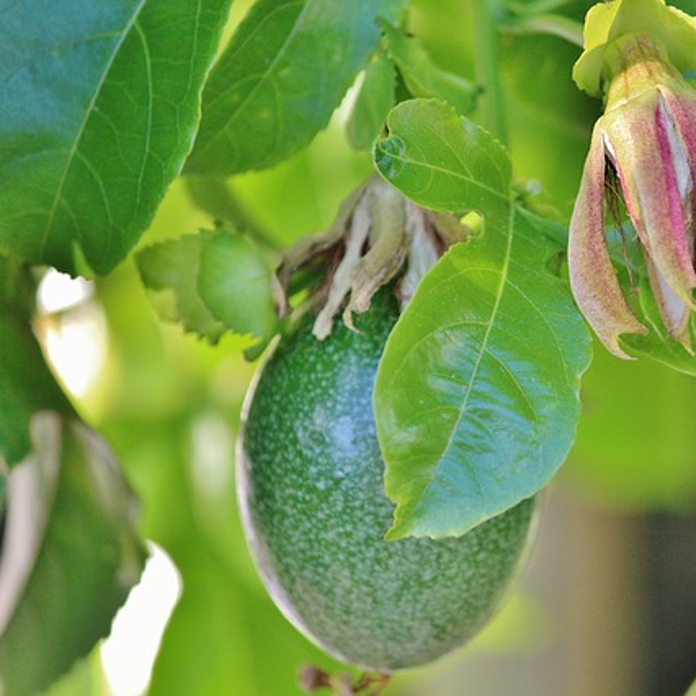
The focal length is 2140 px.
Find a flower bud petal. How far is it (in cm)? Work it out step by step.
Position in the image: (597, 258)
Endpoints: (597, 123), (608, 350)
Span in pixels = sqrt((608 - 597)**2 + (350 - 123)**2) = 227 px
Real span ~ 3.3 cm
Depth = focal length * real span / span in pixels = 2140 * 3.3 / 227 = 31.1 cm
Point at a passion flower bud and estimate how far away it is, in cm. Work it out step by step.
Position in the image: (660, 200)
Endpoints: (644, 33), (677, 340)
Span in pixels = sqrt((677 - 644)**2 + (340 - 33)**2) = 309 px
Real span ~ 4.4 cm
Depth = focal length * real span / span in pixels = 2140 * 4.4 / 309 = 30.5 cm
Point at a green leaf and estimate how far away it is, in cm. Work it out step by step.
Position in the image: (472, 339)
Endpoints: (463, 120), (479, 522)
Span in pixels = sqrt((479 - 463)**2 + (522 - 120)**2) = 402 px
Real span ~ 6.1 cm
Depth = focal length * real span / span in pixels = 2140 * 6.1 / 402 = 32.5 cm
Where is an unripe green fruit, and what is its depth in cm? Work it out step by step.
Position in the image: (352, 513)
Endpoints: (273, 350), (430, 660)
Span in pixels = sqrt((430 - 273)**2 + (660 - 350)**2) = 347 px
Real span ~ 5.9 cm
Depth = focal length * real span / span in pixels = 2140 * 5.9 / 347 = 36.4 cm
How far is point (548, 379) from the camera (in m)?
0.327
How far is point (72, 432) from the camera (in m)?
0.413
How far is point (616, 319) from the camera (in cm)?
31.2
